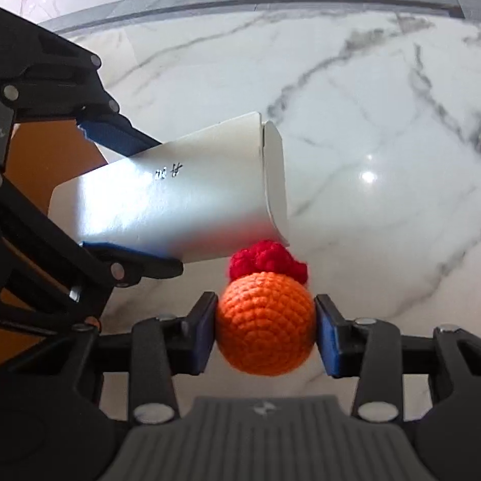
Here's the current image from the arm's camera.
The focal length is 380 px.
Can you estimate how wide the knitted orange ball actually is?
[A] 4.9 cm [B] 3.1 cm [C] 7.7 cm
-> B
